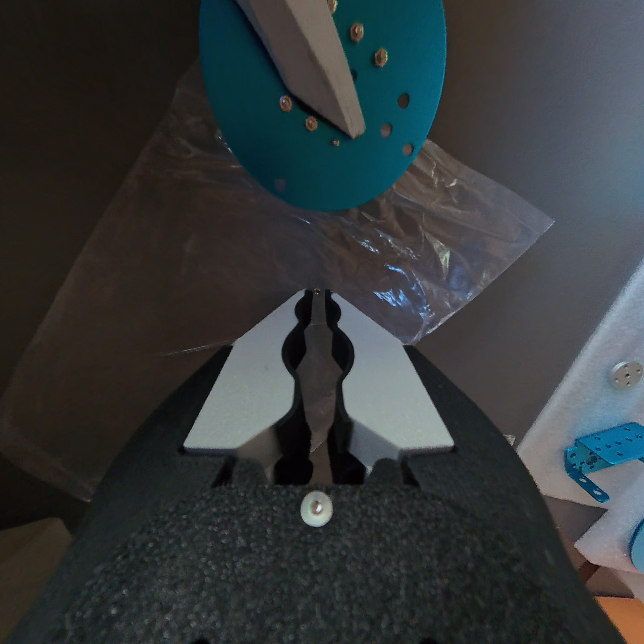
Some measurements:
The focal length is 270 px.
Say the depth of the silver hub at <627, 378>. ~0.179 meters
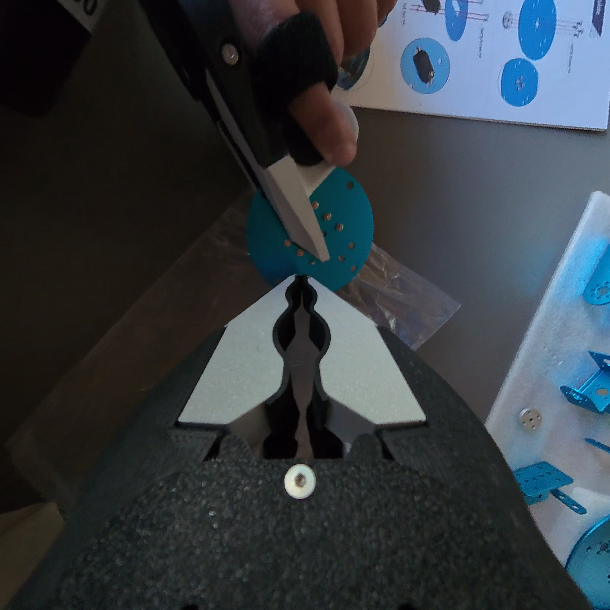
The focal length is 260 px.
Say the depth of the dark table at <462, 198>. ~0.209 meters
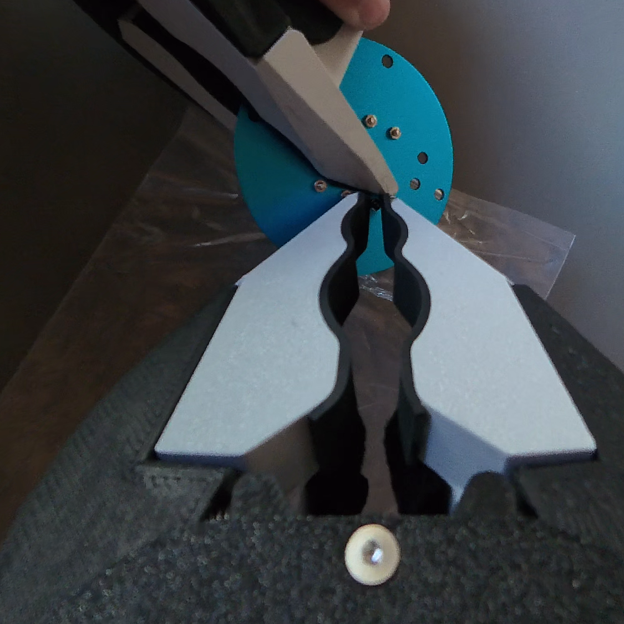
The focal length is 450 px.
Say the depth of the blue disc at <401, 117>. ~0.146 meters
